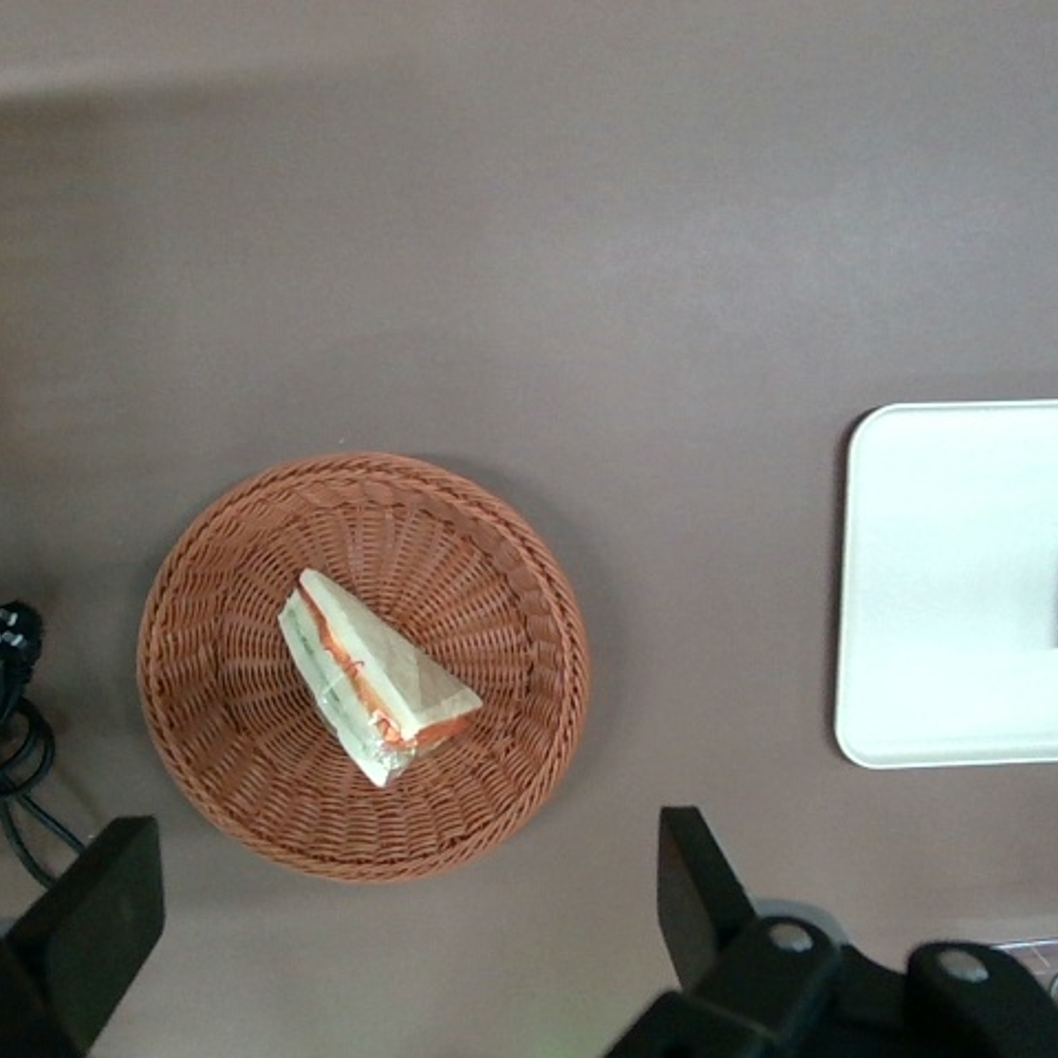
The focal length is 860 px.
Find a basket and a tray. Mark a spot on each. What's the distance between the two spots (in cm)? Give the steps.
Basket: pixel (228, 594), depth ≈ 58.3 cm
Tray: pixel (959, 662), depth ≈ 61.9 cm
Gap across the image ≈ 52.2 cm
Depth gap = 61.9 - 58.3 = 3.6 cm
Distance = sqrt(gap across the image^2 + depth gap^2) = sqrt(52.2^2 + 3.6^2) = 52.3 cm
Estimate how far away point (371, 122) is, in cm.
54.1
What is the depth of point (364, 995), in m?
0.662
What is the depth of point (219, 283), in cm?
55.8
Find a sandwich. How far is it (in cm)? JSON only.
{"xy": [371, 679], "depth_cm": 50.6}
